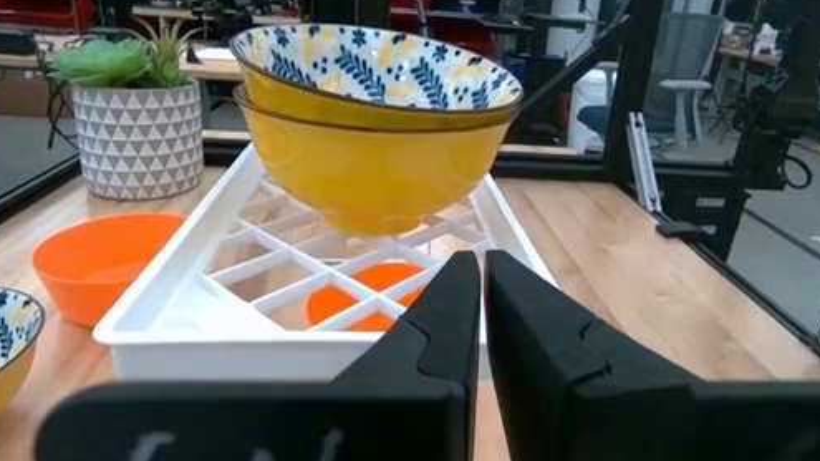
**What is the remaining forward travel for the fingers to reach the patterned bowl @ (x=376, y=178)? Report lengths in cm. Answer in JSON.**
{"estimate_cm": 8.0}

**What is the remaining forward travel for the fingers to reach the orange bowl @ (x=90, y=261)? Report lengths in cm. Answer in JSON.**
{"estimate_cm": 28.5}

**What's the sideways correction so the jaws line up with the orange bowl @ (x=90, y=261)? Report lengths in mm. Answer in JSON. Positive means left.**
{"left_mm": 289}

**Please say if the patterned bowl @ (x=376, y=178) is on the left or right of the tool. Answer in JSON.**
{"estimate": "left"}

